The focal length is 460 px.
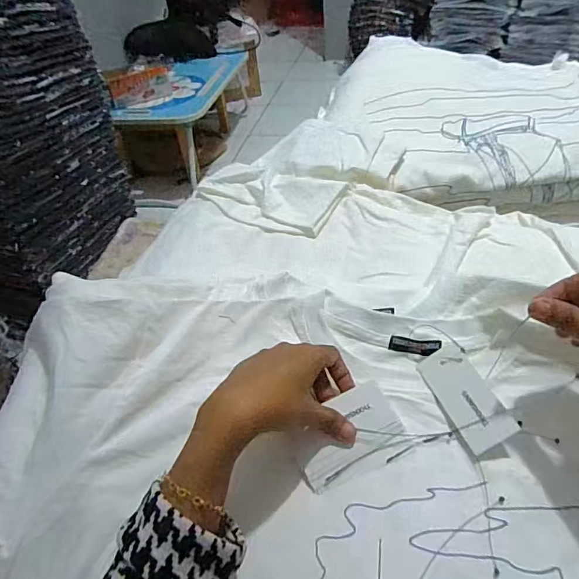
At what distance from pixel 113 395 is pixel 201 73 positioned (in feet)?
4.364

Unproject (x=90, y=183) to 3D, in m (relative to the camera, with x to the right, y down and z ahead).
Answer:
(-0.428, -0.229, 0.986)

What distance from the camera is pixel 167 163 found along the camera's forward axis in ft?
4.681

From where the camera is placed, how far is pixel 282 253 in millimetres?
532

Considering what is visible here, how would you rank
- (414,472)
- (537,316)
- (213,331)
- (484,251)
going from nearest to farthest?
1. (537,316)
2. (414,472)
3. (213,331)
4. (484,251)

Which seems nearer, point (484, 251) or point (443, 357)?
point (443, 357)

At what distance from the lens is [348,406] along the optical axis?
38.9 cm

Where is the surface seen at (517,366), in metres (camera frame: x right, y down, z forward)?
(0.196, 0.067, 0.396)

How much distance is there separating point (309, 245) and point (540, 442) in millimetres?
299

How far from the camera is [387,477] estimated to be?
14.16 inches

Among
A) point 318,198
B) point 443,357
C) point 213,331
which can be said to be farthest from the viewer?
point 318,198

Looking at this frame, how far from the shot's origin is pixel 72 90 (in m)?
0.930

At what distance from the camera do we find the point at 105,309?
16.09 inches

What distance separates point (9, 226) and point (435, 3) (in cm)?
176.1

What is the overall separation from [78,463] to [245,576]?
15.3cm

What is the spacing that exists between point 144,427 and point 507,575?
0.956 ft

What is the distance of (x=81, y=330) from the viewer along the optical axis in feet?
1.309

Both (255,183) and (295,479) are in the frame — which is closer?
(295,479)

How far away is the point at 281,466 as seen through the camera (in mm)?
378

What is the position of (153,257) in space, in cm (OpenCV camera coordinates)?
(-15.3, -3.6, 51.4)

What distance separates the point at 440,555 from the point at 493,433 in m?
0.097

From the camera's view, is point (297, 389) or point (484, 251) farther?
point (484, 251)

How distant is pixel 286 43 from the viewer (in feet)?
8.532
